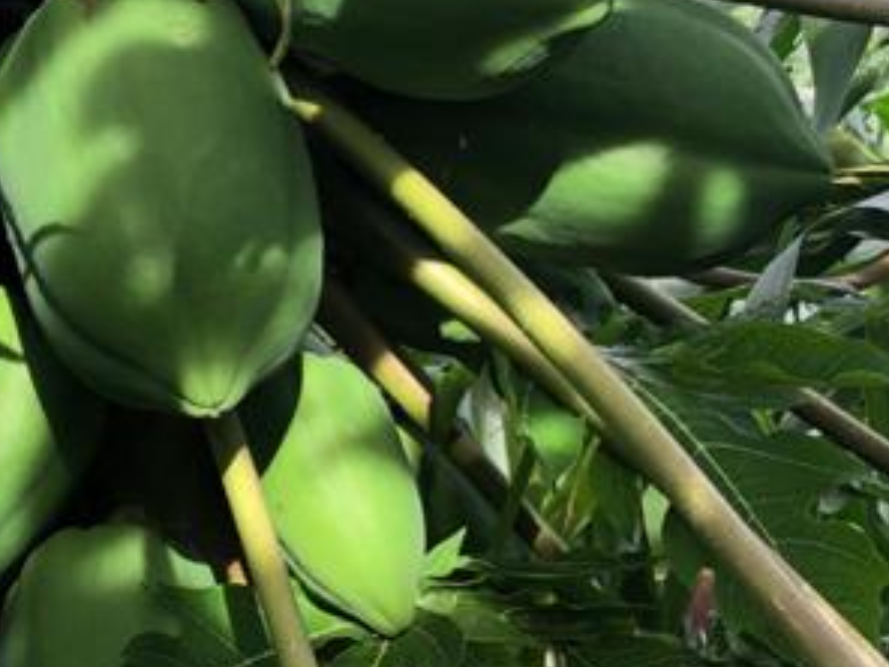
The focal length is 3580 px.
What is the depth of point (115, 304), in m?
1.573
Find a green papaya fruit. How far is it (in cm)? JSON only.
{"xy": [629, 145], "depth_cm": 175.1}
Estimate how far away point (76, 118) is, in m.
1.611
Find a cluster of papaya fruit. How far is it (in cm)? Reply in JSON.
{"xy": [184, 124], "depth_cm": 159.8}
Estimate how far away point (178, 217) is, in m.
1.571
